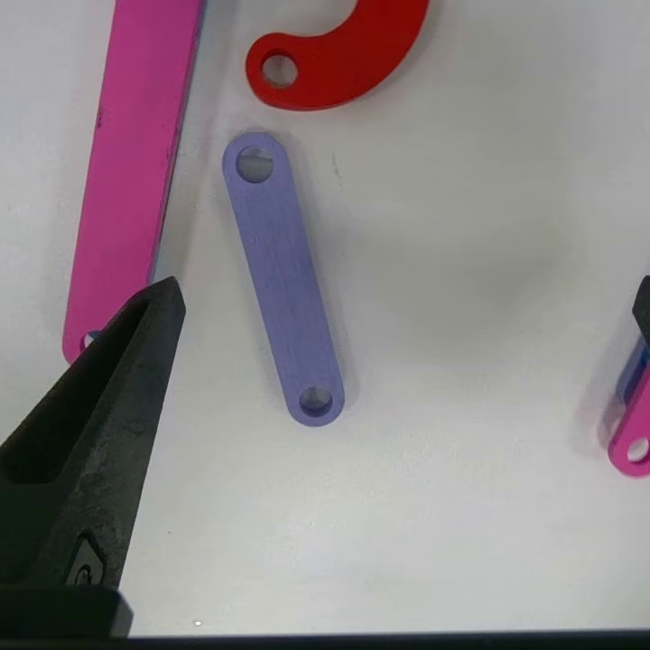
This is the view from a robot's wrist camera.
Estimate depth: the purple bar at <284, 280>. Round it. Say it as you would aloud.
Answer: Seventeen centimetres
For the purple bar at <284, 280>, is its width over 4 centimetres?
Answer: No
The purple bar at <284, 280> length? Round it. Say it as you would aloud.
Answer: Nine centimetres
